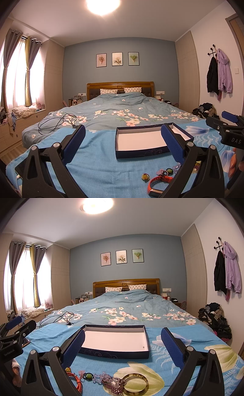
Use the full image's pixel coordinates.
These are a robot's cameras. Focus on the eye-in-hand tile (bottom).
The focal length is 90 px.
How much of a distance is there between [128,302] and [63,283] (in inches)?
87.20

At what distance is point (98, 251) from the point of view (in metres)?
2.41

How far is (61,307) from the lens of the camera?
239.0 cm

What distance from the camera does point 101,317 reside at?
73.7cm

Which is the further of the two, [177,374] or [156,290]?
[156,290]

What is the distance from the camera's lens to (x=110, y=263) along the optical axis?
95.51 inches

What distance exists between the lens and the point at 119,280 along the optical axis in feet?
7.96

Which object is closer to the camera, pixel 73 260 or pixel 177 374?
pixel 177 374

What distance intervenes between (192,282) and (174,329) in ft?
7.17

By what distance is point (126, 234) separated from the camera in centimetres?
215.6

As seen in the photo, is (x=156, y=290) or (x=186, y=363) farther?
(x=156, y=290)

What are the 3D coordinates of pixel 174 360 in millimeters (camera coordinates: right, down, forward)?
(49, 53, 66)

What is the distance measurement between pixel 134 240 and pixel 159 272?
3.734 feet

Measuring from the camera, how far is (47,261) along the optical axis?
6.108 ft

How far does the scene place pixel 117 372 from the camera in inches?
7.72

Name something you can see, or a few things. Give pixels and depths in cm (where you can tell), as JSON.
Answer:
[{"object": "floral duvet", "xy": [129, 307], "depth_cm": 114.9}, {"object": "green flower ring", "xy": [89, 375]}, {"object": "dark beaded bracelet", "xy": [112, 386]}, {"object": "phone", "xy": [25, 342]}, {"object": "blue towel", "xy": [159, 356], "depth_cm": 23.9}, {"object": "golden bangle", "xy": [135, 385]}]

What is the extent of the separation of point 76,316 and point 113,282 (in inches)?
64.24

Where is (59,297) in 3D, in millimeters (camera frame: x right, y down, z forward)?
(-1859, -164, 2325)
